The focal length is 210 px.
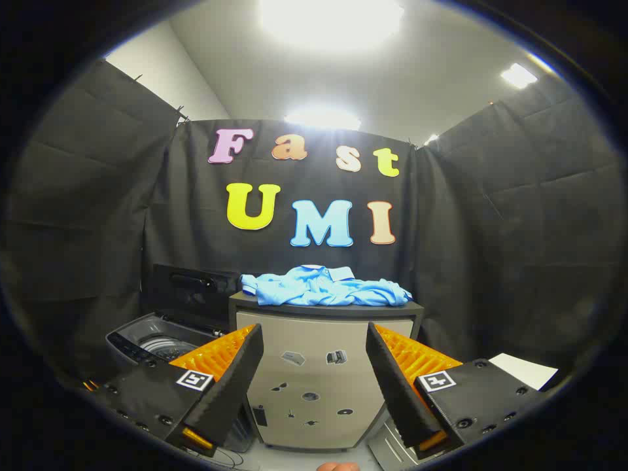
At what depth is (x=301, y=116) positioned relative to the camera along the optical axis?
2.26 meters

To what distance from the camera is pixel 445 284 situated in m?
0.92

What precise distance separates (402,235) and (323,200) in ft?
1.75

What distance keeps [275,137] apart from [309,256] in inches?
36.80

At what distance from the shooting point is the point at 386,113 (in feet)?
6.82

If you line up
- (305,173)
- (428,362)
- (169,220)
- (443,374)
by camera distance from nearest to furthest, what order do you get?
(443,374) < (428,362) < (169,220) < (305,173)

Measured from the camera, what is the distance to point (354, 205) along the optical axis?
3.986ft

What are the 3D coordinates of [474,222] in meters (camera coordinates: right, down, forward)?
(0.777, -0.075, 0.801)

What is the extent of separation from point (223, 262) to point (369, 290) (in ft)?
3.04

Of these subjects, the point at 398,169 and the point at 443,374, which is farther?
the point at 398,169

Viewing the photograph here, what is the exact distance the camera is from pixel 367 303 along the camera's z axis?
39.3 centimetres

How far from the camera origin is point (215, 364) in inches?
3.21

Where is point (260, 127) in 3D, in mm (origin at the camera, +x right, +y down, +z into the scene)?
(-383, -866, 1253)

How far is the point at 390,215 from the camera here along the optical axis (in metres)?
1.21

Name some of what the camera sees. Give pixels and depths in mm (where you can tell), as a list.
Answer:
- top-loading washing machine [158, 343]
- beige cabinet [315, 386]: 365 mm
- light blue shirt [325, 287]: 471 mm
- washing machine lid [188, 294]: 594 mm

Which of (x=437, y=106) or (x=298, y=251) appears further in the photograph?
(x=437, y=106)

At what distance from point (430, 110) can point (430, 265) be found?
2.22m

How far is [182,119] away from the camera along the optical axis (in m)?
1.14
